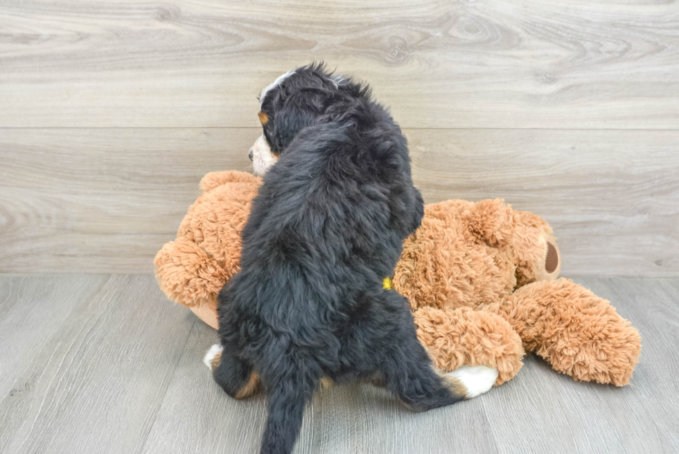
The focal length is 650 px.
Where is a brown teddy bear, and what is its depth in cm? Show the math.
Pixel: (442, 285)
Edges: (179, 230), (636, 330)
Span in pixels = √((636 - 179)² + (330 - 230)²) = 468 px
Real span ≈ 47.0 cm
Depth = focal length · real span / span in pixels = 650 · 47.0 / 468 = 65.3 cm
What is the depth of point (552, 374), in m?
0.64
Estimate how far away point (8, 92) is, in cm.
75.9
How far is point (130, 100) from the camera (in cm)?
75.8
